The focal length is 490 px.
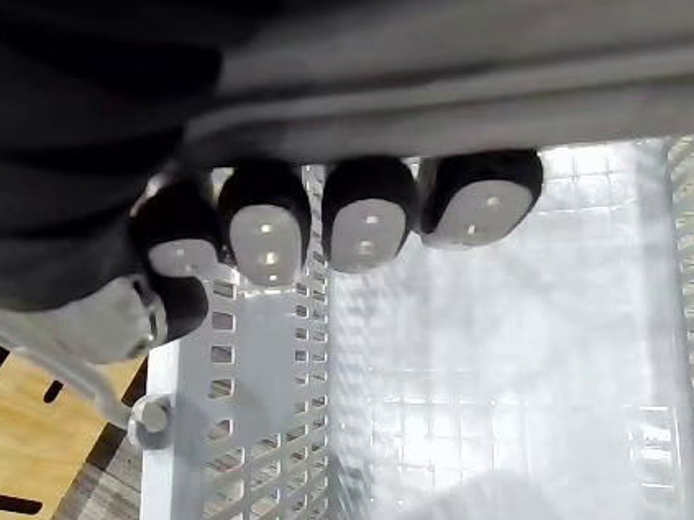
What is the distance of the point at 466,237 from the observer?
9.4cm

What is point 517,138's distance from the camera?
3.04 inches

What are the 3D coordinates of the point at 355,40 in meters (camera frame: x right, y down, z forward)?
(0.001, -0.028, 0.064)

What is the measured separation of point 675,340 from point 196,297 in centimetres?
30.2

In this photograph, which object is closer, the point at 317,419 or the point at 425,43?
the point at 425,43

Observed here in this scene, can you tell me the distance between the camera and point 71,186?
5.6 cm

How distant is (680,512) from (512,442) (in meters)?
0.089

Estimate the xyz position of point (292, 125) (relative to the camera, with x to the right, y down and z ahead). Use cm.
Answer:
(-0.8, -2.1, 7.7)

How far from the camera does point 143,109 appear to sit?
0.055 m

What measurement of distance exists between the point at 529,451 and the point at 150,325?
0.947 feet

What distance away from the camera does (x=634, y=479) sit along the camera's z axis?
307mm

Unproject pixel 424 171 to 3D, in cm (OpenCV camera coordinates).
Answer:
(1.3, -1.5, 9.0)

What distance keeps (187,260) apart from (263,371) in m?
0.165

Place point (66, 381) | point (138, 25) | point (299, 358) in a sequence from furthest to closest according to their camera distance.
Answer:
point (299, 358), point (66, 381), point (138, 25)

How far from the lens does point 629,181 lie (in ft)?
1.086

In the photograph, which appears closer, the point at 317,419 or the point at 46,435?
the point at 317,419

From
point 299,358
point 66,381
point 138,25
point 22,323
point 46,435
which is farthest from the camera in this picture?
point 46,435

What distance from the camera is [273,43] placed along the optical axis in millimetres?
64

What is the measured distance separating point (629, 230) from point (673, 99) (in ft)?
0.932

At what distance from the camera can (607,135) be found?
77mm

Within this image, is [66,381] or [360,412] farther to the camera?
[360,412]

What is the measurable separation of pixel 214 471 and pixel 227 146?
16.5 centimetres

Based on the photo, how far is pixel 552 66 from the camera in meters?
0.067
